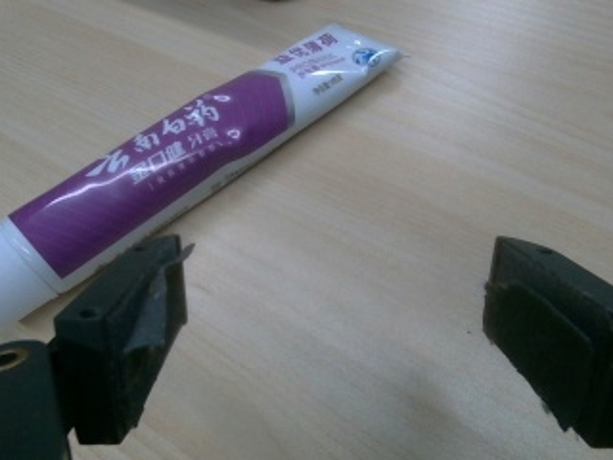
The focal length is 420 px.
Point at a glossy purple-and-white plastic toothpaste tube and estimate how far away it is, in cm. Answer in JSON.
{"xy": [64, 234], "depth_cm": 12.9}
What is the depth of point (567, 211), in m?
0.16
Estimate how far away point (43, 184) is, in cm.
17.3
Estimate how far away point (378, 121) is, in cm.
18.8
